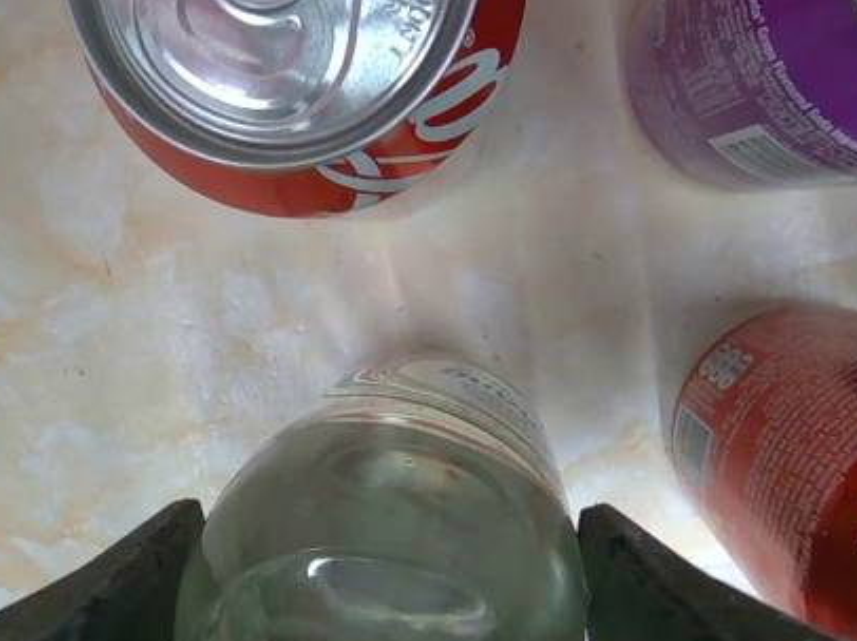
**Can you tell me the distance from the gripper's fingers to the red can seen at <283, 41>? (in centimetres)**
8.2 cm

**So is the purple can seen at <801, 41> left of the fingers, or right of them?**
right

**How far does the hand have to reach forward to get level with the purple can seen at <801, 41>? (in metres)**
0.027 m

